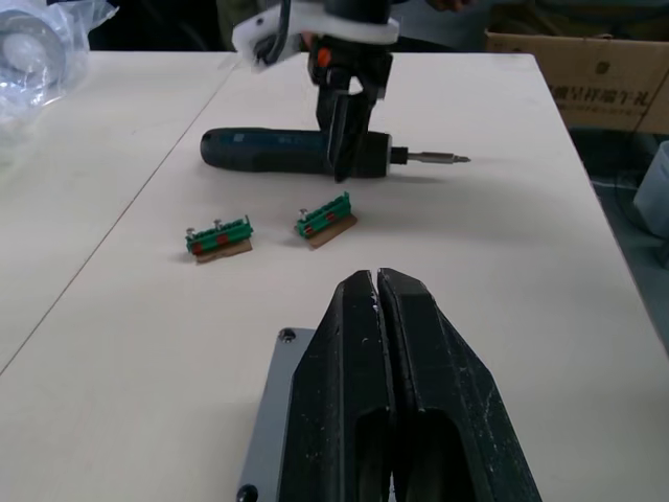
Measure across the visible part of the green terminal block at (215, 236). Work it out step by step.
Actual size ~ 4.8 cm
Edges: (187, 246), (250, 225)
Apparent size = sqrt((250 - 187)**2 + (246 - 225)**2) = 66 px
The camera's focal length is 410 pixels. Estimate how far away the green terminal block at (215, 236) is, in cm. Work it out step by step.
Depth = focal length * actual size / apparent size = 410 * 4.8 / 66 = 29.8 cm
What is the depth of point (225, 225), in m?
0.309
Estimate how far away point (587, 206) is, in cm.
33.0
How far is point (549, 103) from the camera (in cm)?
45.5
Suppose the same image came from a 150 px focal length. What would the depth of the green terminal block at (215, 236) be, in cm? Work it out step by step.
Depth = focal length * actual size / apparent size = 150 * 4.8 / 66 = 10.9 cm
